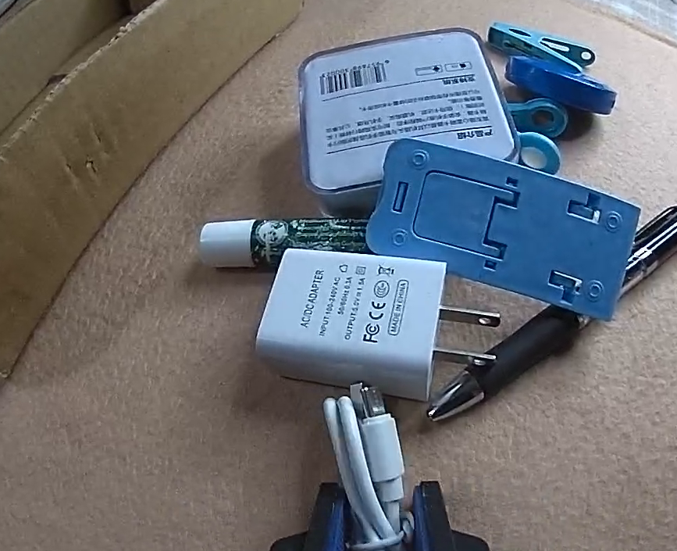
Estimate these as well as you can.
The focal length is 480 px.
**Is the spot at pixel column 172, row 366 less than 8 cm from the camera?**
no

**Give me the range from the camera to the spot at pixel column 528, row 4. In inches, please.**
about 10.2 in

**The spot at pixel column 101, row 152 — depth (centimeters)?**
about 16.3 cm

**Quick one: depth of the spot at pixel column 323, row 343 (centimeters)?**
about 12.0 cm

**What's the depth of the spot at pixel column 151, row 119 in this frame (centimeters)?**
about 18.3 cm

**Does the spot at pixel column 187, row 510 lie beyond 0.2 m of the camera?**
no

